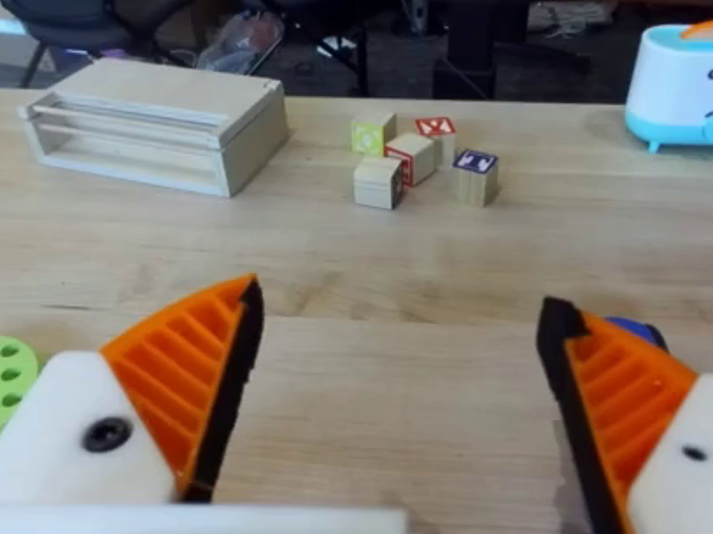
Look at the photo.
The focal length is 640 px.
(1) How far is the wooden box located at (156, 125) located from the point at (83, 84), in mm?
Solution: 89 mm.
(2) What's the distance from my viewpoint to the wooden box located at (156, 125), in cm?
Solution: 53.3 cm.
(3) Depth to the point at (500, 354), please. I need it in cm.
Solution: 37.6 cm.
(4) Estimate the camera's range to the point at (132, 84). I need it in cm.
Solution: 56.1 cm.
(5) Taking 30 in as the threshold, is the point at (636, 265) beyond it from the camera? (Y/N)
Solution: N.
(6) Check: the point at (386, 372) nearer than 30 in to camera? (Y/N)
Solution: Y.
